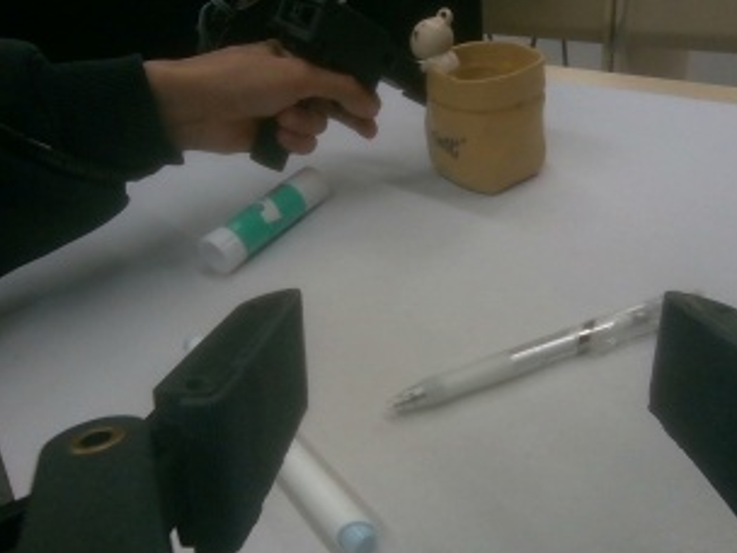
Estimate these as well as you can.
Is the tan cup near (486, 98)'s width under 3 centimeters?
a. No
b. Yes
a.
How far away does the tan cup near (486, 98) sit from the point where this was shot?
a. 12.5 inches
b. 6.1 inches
a.
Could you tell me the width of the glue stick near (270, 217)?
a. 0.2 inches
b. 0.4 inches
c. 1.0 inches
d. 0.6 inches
c.
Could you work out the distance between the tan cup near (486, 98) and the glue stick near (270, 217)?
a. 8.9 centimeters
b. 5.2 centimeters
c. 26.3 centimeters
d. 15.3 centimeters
d.
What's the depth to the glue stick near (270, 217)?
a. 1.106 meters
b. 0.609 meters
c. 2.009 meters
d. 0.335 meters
d.
